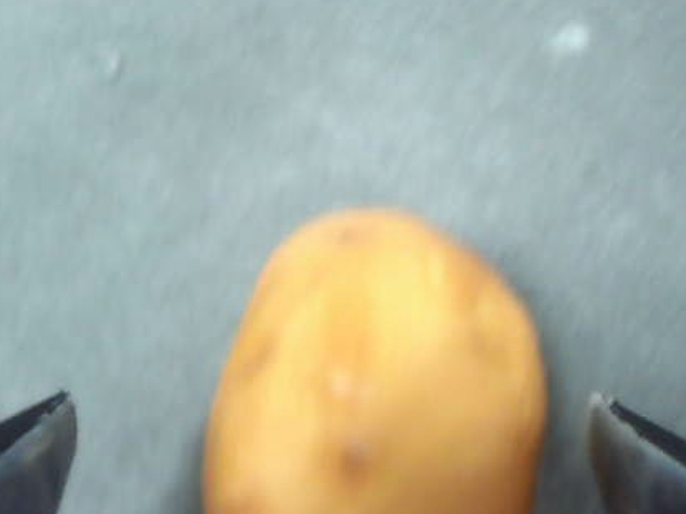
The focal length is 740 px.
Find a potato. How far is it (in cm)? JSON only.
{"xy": [377, 423], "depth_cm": 11.2}
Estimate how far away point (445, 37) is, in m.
0.236
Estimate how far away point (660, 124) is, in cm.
21.7
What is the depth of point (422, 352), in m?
0.117
